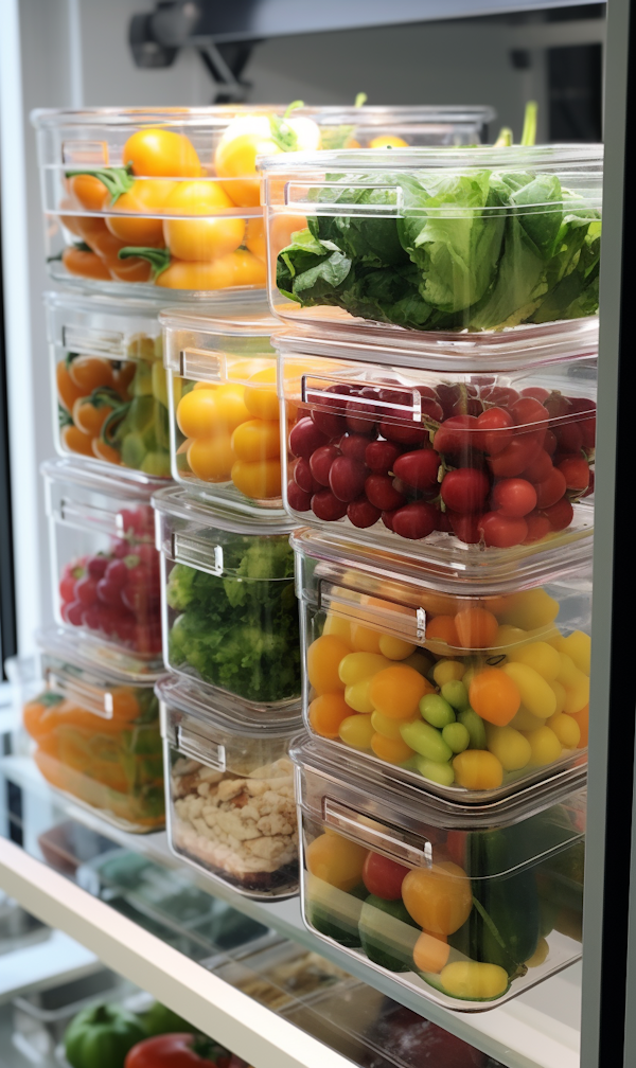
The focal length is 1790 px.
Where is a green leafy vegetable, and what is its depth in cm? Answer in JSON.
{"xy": [447, 251], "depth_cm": 84.0}
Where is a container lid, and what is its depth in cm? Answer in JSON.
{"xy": [259, 110], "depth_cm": 106.2}
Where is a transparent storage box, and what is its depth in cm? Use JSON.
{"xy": [193, 184], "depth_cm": 102.8}
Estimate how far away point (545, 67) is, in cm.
132.5
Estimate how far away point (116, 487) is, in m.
1.167
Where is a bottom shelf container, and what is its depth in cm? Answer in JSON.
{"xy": [441, 879], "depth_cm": 91.8}
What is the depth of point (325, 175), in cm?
89.9
